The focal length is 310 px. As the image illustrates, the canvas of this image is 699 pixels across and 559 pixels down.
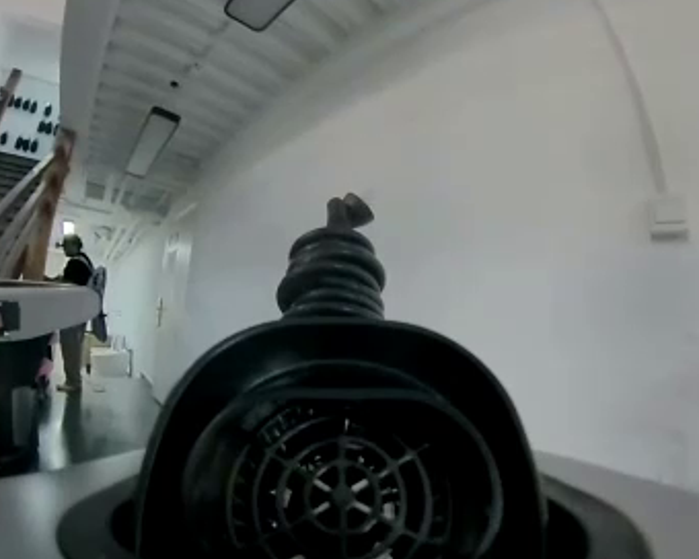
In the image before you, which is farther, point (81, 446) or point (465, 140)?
point (81, 446)

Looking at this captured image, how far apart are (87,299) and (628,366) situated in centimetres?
91.3

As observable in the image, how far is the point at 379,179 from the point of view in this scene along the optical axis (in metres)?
1.201

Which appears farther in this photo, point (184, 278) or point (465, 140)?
point (184, 278)

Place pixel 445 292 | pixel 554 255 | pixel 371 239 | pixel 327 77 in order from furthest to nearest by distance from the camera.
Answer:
pixel 327 77, pixel 371 239, pixel 445 292, pixel 554 255

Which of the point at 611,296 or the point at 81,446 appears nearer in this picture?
the point at 611,296

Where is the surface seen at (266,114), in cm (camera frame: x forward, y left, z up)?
(213.5, 61.7, 124.2)

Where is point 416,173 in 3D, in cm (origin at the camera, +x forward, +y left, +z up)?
(107.5, -23.9, 38.2)

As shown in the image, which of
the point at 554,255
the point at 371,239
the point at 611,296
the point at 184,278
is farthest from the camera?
the point at 184,278

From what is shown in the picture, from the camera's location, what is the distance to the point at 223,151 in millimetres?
2703

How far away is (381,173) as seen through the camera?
1197 millimetres

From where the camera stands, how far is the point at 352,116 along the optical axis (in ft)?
4.593

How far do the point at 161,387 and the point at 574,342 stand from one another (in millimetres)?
3779

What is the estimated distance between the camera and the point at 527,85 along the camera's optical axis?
813 millimetres

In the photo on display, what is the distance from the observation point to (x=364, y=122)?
1328mm

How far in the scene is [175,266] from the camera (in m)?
3.219

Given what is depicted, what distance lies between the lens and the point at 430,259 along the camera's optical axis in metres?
0.974

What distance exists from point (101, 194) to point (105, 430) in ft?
11.248

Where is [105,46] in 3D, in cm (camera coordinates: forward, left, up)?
(140.6, 154.3, 151.7)

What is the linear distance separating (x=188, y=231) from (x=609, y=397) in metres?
3.486

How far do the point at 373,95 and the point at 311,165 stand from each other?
47.0cm

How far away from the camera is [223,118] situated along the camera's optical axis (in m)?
2.343

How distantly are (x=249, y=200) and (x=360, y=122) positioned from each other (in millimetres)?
1027
